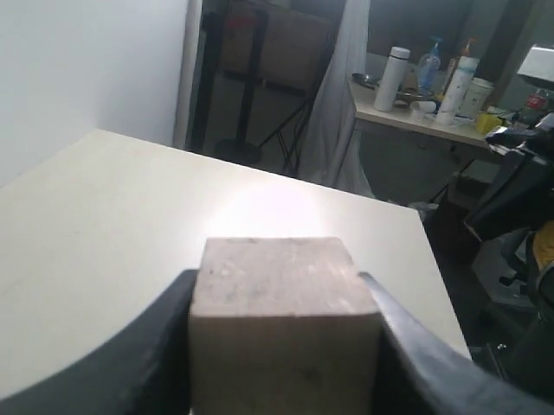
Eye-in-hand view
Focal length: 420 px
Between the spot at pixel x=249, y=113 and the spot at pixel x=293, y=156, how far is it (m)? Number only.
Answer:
0.362
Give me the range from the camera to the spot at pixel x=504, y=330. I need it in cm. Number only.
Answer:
179.6
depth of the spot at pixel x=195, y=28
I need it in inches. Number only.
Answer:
53.0
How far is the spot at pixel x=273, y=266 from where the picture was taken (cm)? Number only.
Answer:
10.5
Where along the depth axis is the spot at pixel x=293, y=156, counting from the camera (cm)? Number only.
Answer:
251.1
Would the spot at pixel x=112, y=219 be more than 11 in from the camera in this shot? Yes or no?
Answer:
yes
